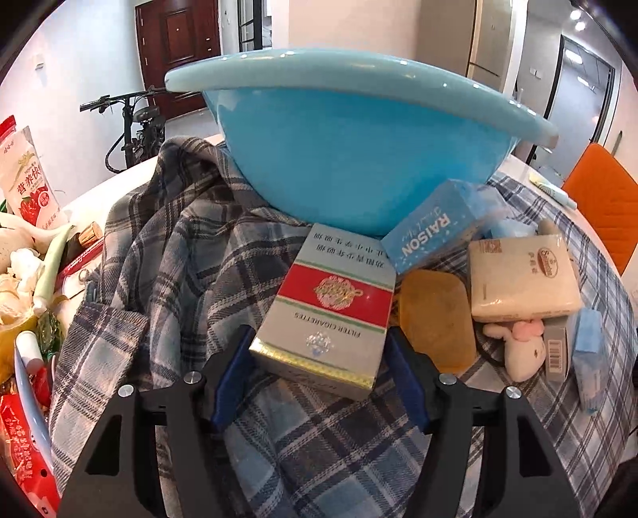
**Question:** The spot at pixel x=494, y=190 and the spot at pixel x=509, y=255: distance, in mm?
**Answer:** 42 mm

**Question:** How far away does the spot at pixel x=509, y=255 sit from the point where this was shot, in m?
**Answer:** 0.116 m

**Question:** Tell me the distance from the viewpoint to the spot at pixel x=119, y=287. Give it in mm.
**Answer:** 107 mm

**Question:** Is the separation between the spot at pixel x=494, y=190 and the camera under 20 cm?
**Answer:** yes

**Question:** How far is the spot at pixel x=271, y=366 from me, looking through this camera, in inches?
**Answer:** 3.9 in

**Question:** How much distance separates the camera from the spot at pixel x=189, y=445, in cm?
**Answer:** 4.5 cm

